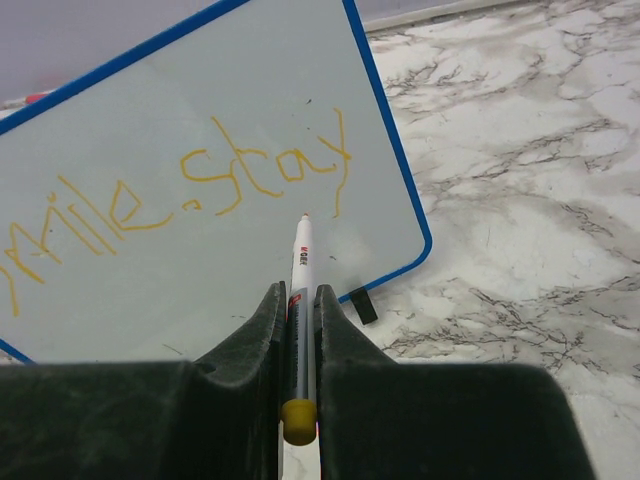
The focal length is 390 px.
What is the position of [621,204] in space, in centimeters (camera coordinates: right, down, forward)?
(23.1, -3.0, 29.9)

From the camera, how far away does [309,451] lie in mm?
277

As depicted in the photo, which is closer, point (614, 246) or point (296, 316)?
point (296, 316)

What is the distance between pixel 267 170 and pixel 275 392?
163 millimetres

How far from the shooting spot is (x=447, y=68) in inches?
16.64

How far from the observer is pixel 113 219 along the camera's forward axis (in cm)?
23.1

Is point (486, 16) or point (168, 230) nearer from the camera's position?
point (168, 230)

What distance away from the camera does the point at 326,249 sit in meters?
0.271

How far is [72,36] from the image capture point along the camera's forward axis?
57.9 centimetres

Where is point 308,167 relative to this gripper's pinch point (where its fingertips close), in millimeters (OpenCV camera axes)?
(-3, -64, 84)

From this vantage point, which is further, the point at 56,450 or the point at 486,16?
the point at 486,16

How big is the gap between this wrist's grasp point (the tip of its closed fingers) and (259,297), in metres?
0.141

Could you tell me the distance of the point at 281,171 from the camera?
232 mm

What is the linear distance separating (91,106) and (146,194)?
2.09 inches

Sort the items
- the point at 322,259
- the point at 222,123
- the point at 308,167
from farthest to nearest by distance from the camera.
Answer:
1. the point at 322,259
2. the point at 308,167
3. the point at 222,123

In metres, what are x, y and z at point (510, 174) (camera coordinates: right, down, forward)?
(0.163, -0.060, 0.339)

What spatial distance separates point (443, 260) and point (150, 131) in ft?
0.758

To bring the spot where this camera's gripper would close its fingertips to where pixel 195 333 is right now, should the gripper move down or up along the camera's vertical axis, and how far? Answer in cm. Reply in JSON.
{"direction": "down", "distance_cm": 4.8}

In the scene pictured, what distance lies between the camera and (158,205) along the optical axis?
23.1 centimetres

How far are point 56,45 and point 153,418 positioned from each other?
2.484ft

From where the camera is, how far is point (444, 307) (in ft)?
0.982

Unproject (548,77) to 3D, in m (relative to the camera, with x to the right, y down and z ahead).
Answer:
(0.220, -0.162, 0.379)

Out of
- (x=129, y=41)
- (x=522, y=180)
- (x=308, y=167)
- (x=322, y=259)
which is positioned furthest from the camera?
(x=129, y=41)

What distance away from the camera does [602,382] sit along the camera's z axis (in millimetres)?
248

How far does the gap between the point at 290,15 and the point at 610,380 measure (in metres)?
0.287

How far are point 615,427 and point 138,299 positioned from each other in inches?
12.35

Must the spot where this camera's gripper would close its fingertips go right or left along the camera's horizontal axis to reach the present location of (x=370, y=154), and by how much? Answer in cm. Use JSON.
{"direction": "right", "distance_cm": 3.4}
